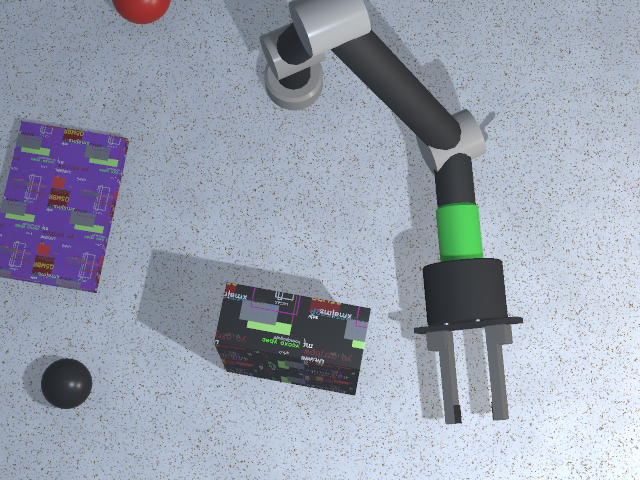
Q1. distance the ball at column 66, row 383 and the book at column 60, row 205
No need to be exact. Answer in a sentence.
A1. The Euclidean distance from the ball at column 66, row 383 to the book at column 60, row 205 measures 0.2 metres.

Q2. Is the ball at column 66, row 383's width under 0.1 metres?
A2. yes

